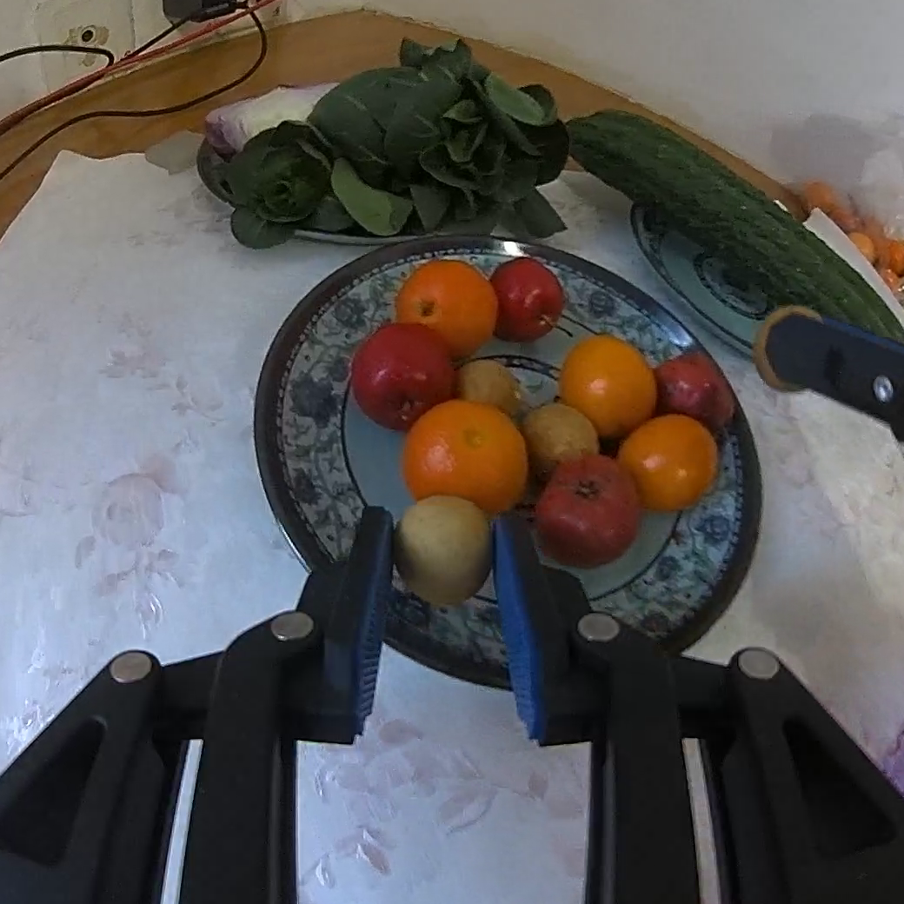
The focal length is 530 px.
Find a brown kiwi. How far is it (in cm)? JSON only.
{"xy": [444, 549], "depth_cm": 11.1}
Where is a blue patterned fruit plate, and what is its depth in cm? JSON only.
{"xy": [303, 421], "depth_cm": 16.1}
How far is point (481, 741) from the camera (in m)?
0.120
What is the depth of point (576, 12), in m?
0.445
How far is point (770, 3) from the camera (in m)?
0.326
